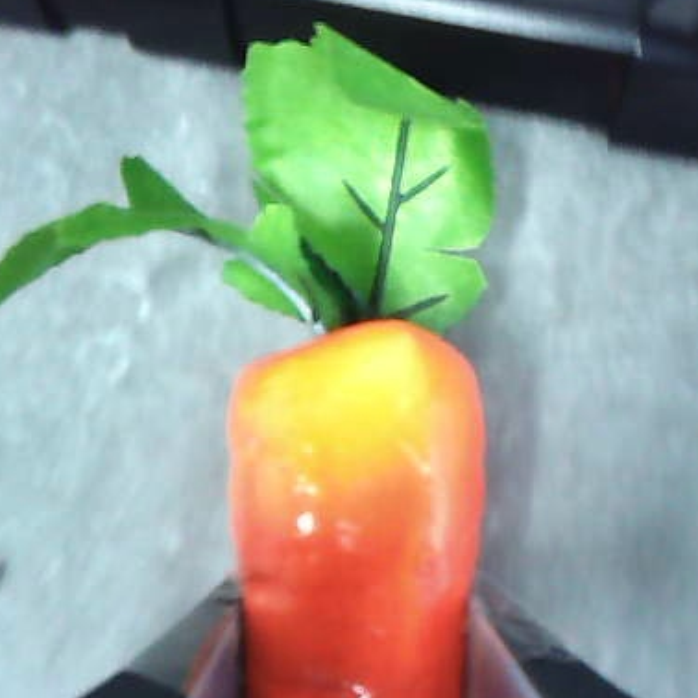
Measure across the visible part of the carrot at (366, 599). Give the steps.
True size ≈ 3.1 cm
Edges: (245, 603), (466, 597)
Size in the image = √((466 - 245)² + (603 - 597)²) = 221 px
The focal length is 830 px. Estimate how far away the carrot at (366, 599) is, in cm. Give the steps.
Distance from the camera = focal length × true size / size in the image = 830 × 3.1 / 221 = 11.6 cm
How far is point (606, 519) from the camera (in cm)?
14.4
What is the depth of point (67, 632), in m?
0.151
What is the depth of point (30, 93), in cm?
17.3
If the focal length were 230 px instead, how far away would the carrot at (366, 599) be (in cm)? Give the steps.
Distance from the camera = focal length × true size / size in the image = 230 × 3.1 / 221 = 3.2 cm
